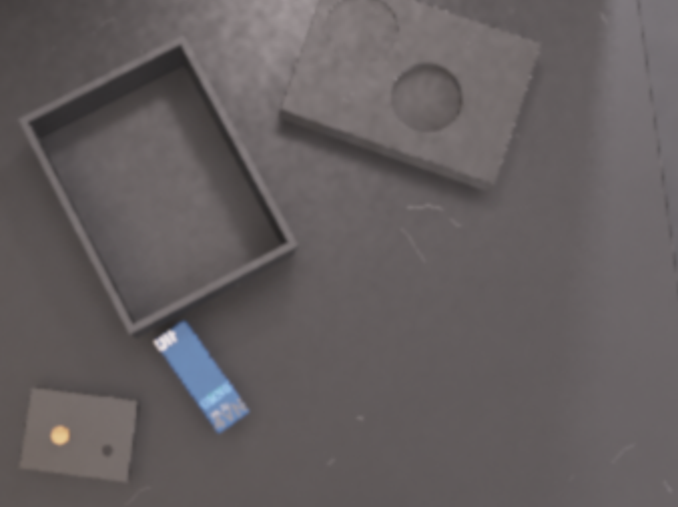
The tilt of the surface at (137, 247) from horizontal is 0 deg.
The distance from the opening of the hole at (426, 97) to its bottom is 9 mm.
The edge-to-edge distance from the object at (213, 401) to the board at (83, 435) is 28 mm.
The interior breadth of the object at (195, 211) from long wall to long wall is 100 mm.
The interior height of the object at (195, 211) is 43 mm.
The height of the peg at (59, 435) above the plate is 7 mm.
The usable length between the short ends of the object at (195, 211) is 132 mm.
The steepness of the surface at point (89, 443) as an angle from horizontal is 0 deg.
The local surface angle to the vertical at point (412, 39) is 90 deg.
